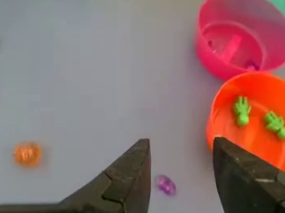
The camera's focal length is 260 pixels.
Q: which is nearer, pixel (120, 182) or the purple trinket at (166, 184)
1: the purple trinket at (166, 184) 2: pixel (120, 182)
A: 2: pixel (120, 182)
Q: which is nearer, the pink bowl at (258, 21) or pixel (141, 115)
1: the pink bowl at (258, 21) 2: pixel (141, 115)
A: 2: pixel (141, 115)
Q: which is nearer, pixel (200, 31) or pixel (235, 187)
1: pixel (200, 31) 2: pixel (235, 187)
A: 2: pixel (235, 187)
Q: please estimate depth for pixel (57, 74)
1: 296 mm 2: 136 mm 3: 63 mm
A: 1: 296 mm
